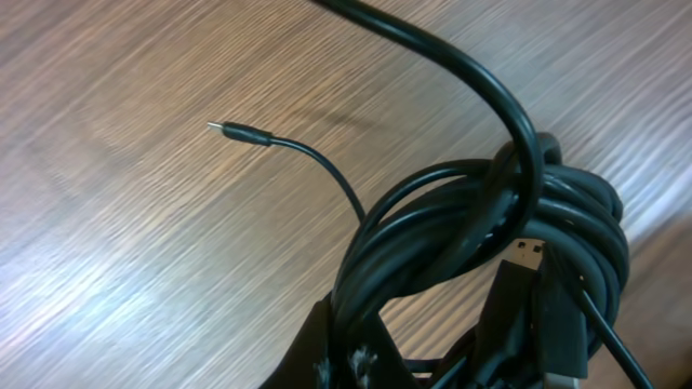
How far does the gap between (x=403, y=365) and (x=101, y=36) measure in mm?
277

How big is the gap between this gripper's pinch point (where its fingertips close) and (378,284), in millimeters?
27

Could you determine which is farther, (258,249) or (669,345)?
(669,345)

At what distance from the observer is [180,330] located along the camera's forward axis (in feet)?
0.77

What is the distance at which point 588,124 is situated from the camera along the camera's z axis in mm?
274

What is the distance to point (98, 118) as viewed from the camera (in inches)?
9.02

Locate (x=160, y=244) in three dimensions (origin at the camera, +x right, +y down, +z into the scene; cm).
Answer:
(-12.4, 3.3, 23.3)

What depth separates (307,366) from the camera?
0.197 ft

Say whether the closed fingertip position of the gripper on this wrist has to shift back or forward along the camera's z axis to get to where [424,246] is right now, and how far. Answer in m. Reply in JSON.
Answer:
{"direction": "back", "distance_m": 0.020}

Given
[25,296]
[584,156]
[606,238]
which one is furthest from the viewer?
[584,156]

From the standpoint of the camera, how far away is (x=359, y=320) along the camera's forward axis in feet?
0.26

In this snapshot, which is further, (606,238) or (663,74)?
(663,74)

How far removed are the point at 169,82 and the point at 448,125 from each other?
198mm

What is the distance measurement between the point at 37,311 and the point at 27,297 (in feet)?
0.04

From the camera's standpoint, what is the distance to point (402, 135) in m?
0.26

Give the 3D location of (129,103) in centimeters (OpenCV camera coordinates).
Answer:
(-14.5, -6.2, 23.2)

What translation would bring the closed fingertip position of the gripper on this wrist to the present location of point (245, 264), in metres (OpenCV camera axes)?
(-0.068, 0.013, 0.144)

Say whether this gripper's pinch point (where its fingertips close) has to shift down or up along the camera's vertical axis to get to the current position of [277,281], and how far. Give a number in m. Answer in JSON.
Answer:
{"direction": "down", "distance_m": 0.026}

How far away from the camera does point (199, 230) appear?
0.775ft

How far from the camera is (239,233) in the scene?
239 millimetres

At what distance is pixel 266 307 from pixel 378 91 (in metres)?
0.17

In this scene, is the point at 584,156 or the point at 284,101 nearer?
the point at 284,101

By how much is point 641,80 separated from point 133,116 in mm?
386

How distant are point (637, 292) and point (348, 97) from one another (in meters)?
0.28

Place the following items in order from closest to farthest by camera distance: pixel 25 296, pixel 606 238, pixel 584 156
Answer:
1. pixel 606 238
2. pixel 25 296
3. pixel 584 156

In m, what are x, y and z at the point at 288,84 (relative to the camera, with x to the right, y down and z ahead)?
(-0.041, -0.077, 0.245)

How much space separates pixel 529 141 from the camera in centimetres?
7.1
